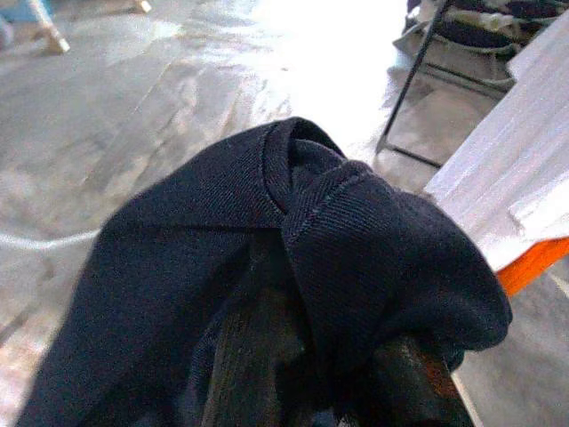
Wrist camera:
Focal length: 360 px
If you measured straight from the cloth at x=342, y=253 to the surface at x=253, y=91 with a ruler, what would you get? Give it in mm. Answer: 1443 mm
Give me the depth of the surface at x=431, y=325. Give it in mm. Answer: 63 mm
What depth does the camera see the surface at x=520, y=183 at? Give it in mm. Answer: 707 mm
Say the depth of the cloth at x=342, y=253. Give it in mm. Answer: 58 mm
From the camera's viewpoint, is the surface at x=535, y=307 closer in than the surface at x=357, y=176? Answer: No
Next: the surface at x=63, y=182 or the surface at x=418, y=181, which is closer to the camera? Answer: The surface at x=63, y=182
What's the z-distance of the surface at x=253, y=91 from the camera? Give it in mm. Answer: 1412 mm
